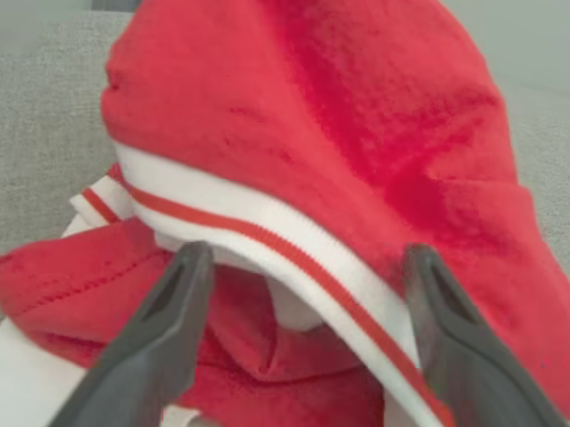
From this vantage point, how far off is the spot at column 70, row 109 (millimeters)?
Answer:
204 millimeters.
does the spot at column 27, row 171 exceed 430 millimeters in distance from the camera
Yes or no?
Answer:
No.
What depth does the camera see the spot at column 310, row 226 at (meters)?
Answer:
0.113 meters.
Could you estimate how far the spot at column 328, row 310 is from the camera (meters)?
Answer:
0.108 meters.
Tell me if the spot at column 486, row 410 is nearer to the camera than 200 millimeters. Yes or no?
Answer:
Yes.
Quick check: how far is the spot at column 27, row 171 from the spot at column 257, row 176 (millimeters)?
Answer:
113 millimeters.
